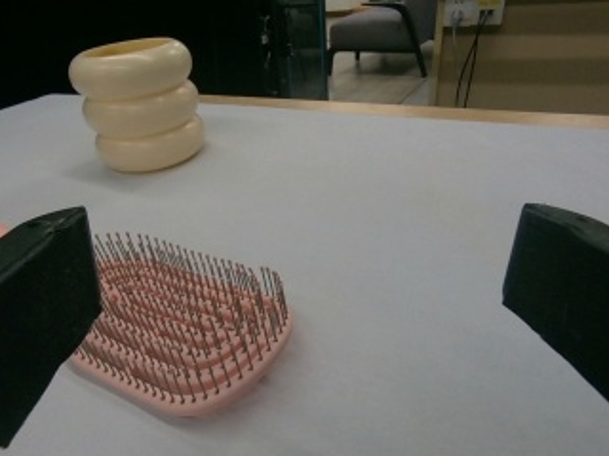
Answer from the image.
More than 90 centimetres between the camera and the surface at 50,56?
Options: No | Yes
Yes
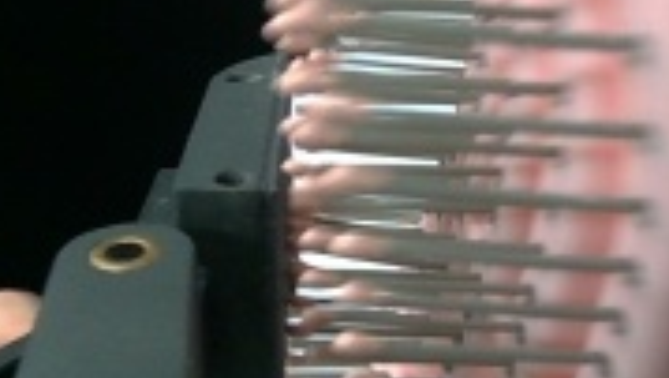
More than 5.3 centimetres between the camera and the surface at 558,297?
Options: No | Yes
Yes
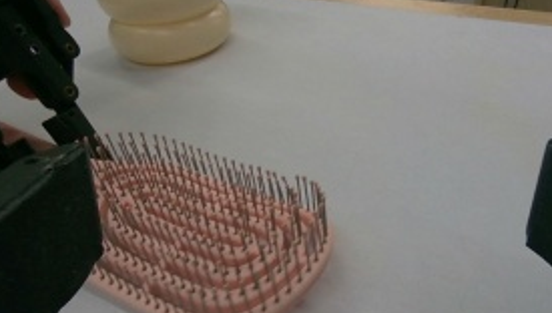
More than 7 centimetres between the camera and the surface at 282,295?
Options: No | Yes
Yes
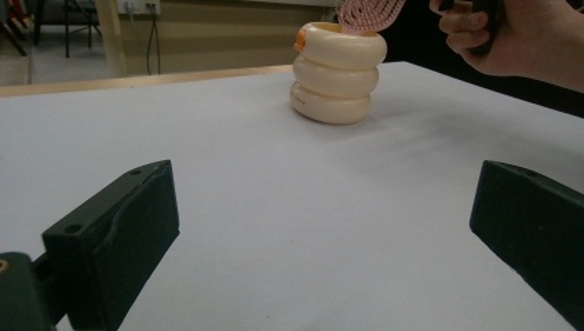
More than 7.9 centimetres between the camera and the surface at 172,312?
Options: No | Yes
Yes
